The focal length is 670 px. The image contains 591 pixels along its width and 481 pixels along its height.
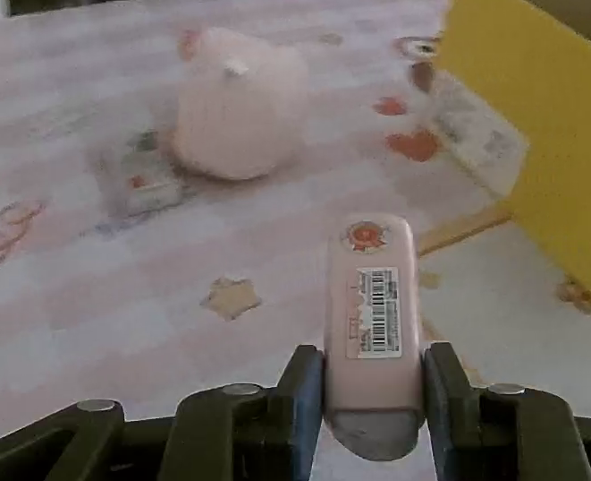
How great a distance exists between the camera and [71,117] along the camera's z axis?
1.384ft

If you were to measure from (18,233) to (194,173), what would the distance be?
10.9 cm

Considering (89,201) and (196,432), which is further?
(89,201)

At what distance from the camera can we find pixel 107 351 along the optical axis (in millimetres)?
289

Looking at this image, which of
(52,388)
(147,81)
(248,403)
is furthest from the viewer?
(147,81)

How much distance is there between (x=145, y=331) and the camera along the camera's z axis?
299mm

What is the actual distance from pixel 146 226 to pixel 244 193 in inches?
2.43

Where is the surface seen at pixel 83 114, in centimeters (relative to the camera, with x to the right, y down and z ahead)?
(-14.4, -8.2, 42.8)

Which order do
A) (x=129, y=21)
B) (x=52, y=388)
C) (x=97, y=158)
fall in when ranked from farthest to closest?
1. (x=129, y=21)
2. (x=97, y=158)
3. (x=52, y=388)

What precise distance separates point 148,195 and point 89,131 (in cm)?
9.0

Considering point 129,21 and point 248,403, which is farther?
point 129,21

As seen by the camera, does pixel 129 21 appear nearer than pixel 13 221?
No

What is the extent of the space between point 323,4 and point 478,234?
1.077 feet

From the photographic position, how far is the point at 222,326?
0.305 meters

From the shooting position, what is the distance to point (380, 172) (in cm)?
40.7

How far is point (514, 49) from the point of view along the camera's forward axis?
0.350 metres

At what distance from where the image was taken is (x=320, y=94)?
469 millimetres

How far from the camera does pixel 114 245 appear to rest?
33.9 cm

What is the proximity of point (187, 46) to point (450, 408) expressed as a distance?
1.514 feet

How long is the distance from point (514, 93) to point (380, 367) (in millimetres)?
274

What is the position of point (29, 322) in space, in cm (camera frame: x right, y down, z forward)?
(-12.5, 3.9, 29.5)

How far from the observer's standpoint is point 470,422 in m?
0.098

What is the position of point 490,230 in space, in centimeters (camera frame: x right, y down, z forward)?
(11.1, -0.5, 37.2)
